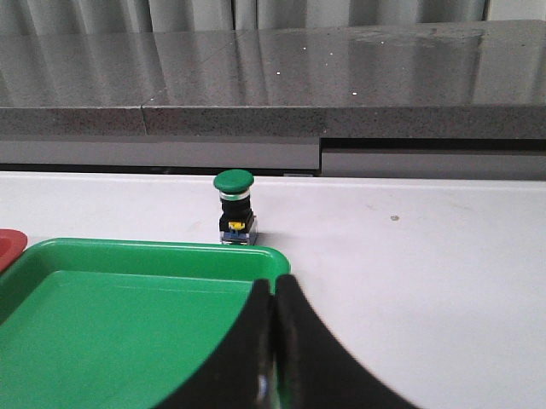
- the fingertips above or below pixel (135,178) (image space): below
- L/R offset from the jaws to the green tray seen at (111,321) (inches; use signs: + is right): -5
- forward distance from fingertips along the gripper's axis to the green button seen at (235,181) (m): 0.27
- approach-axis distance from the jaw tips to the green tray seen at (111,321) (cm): 19
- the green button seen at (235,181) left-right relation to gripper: left
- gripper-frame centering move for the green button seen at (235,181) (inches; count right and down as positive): [-1, 2]
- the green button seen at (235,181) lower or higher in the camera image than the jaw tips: higher
